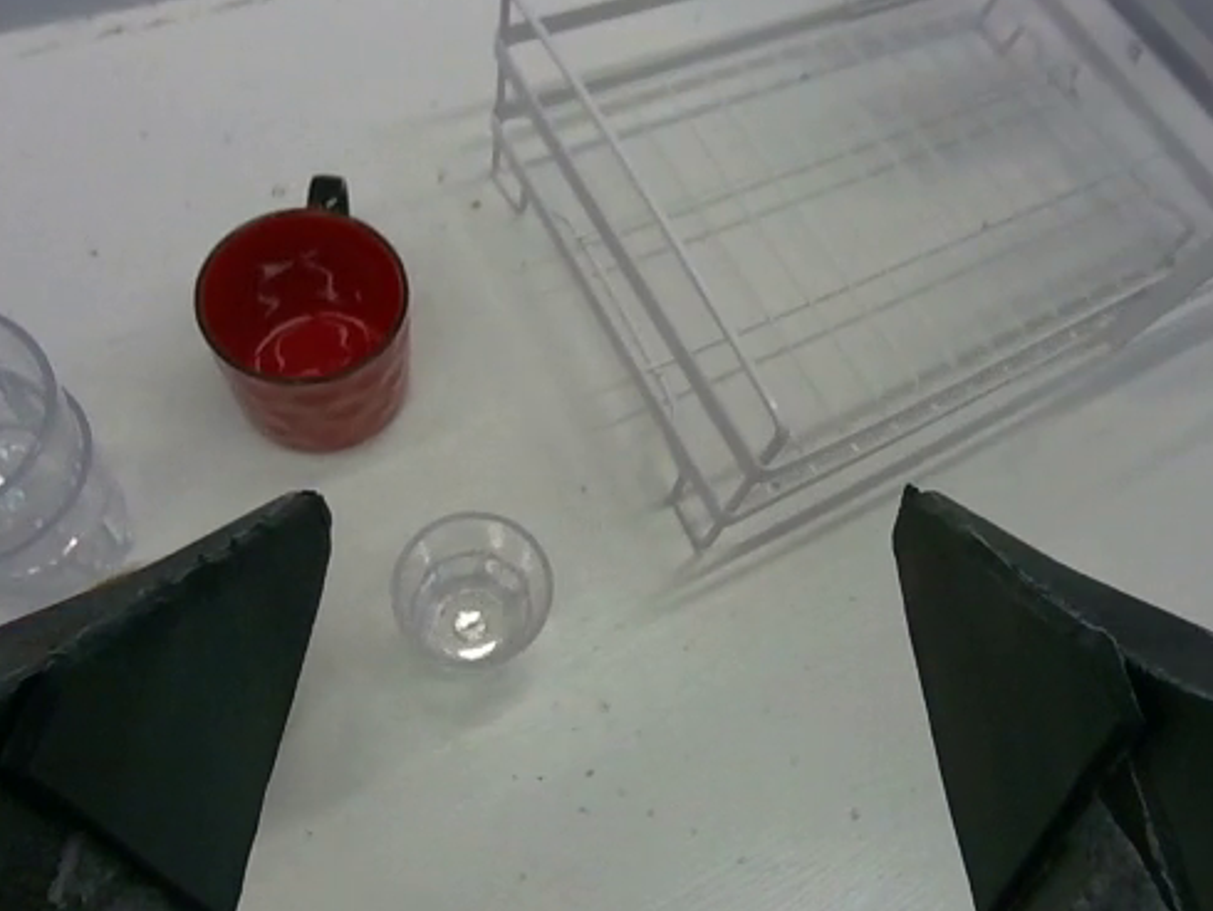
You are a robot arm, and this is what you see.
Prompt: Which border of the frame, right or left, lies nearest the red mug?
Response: left

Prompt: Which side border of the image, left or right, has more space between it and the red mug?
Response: right

